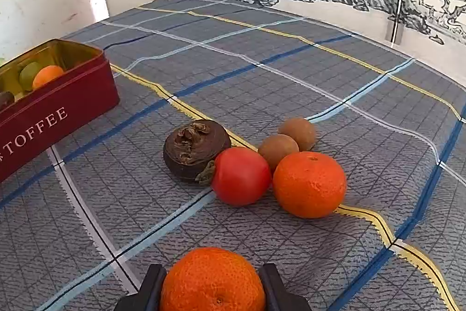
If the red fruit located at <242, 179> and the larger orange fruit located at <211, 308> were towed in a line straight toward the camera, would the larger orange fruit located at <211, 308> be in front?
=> yes
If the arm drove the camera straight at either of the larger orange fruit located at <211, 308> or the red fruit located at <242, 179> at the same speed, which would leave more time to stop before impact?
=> the red fruit
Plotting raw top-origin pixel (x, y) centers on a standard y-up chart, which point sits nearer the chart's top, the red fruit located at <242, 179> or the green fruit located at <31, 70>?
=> the red fruit
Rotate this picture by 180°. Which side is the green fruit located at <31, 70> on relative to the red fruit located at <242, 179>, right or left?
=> right
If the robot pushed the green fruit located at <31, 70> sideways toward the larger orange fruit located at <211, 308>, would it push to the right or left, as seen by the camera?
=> right
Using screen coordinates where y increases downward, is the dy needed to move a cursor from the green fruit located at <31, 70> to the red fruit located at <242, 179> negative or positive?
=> positive
